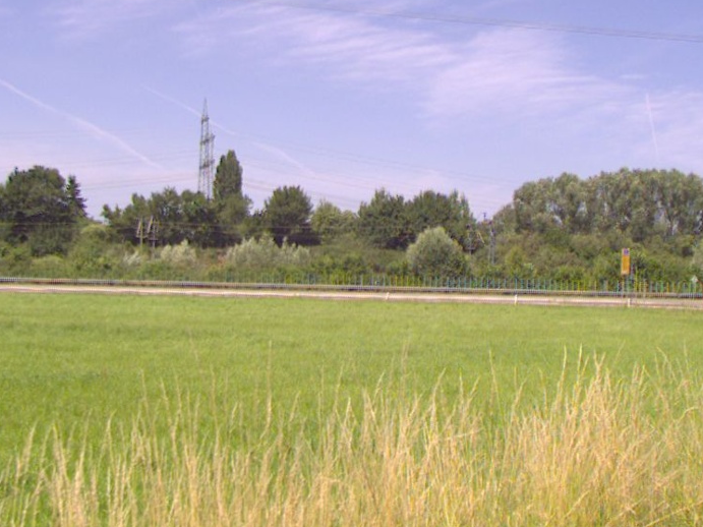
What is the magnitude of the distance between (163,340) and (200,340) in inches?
57.8

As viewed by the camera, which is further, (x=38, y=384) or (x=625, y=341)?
(x=625, y=341)

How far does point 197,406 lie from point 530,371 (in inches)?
478

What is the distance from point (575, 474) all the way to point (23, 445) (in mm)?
8377

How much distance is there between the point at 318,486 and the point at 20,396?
998 cm

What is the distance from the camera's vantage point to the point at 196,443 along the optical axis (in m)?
15.8

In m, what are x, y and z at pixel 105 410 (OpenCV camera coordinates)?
(-4.63, 2.65, 18.81)

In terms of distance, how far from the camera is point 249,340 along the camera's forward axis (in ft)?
119

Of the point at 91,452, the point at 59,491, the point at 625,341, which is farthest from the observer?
the point at 625,341

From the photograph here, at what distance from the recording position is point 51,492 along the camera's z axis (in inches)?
480

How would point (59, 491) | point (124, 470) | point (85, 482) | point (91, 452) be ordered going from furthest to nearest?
1. point (91, 452)
2. point (124, 470)
3. point (85, 482)
4. point (59, 491)

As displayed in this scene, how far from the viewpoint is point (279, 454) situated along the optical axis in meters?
15.0

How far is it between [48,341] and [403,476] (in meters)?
21.0

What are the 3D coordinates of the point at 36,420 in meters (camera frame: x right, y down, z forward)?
(-5.64, 2.70, 17.83)

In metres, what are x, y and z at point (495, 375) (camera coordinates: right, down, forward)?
(3.87, 2.93, 27.11)

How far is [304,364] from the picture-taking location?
94.7ft

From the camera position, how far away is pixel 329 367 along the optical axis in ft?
92.1

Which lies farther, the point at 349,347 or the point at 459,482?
the point at 349,347

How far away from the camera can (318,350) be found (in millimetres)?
33114

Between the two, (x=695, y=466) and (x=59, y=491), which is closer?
(x=695, y=466)

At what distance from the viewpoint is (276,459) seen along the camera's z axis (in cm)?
1443

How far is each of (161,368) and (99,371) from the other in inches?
61.5

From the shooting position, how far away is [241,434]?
16.9 m
